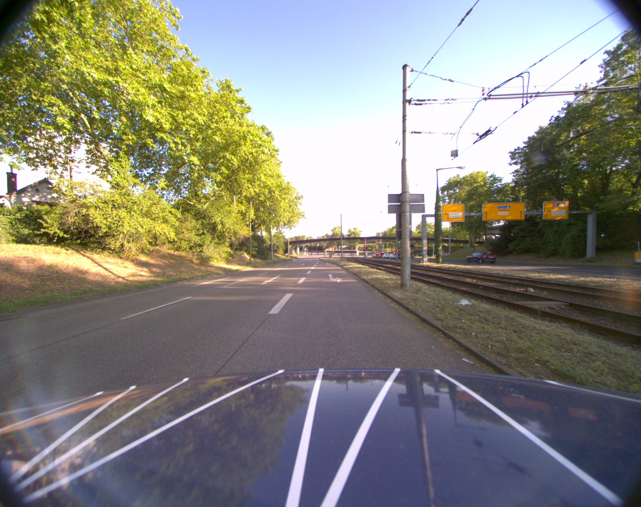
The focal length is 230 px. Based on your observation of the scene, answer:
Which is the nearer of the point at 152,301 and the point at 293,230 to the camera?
the point at 152,301

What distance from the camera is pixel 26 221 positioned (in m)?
15.3

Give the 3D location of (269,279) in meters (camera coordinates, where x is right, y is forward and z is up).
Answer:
(-3.56, 15.43, -1.61)

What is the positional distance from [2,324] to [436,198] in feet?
91.9

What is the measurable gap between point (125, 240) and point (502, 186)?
166 feet

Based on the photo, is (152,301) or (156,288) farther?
(156,288)

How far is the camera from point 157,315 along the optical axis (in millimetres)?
6686

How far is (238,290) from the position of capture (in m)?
11.2

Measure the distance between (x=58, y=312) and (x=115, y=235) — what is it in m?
7.23

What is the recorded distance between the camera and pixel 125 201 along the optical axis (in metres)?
14.5

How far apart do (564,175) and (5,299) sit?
156 feet

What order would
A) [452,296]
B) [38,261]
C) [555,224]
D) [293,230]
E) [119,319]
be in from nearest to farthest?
[119,319], [452,296], [38,261], [555,224], [293,230]

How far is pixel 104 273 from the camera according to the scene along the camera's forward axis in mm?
13022

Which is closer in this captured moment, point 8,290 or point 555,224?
point 8,290

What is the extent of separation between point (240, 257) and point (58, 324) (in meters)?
30.3

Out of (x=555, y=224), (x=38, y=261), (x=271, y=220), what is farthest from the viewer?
(x=271, y=220)

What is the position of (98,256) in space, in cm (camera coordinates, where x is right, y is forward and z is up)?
(-1475, 1486, -2)

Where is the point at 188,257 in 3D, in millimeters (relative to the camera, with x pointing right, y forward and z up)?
(-13603, 22985, -183)

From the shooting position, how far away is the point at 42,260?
11.7 m

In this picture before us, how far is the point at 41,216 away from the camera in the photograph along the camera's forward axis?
51.9 ft

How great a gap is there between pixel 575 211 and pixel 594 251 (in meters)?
6.61

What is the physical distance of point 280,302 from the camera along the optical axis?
7958 millimetres

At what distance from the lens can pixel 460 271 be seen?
57.4 feet
